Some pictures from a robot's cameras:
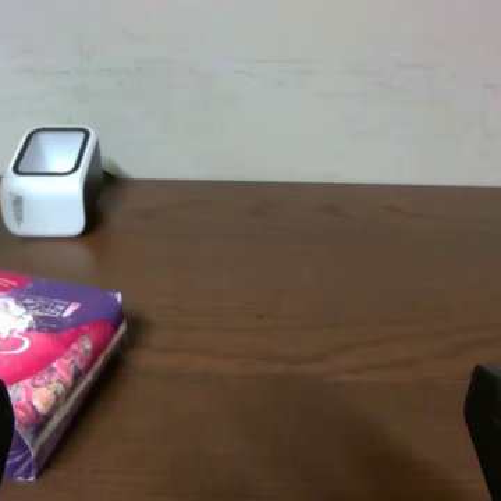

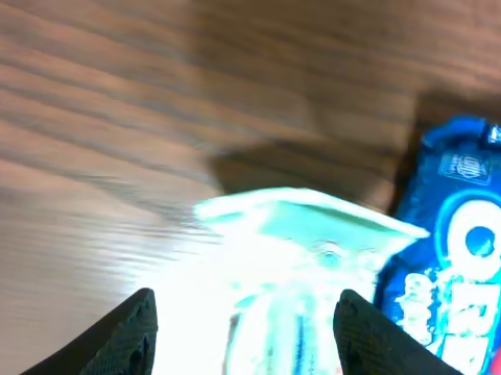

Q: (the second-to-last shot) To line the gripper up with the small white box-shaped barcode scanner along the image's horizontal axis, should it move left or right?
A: left
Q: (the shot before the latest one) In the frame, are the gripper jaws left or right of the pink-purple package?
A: right
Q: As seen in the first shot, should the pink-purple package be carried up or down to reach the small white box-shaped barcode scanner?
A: up
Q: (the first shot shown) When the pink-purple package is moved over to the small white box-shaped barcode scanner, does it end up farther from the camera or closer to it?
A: farther
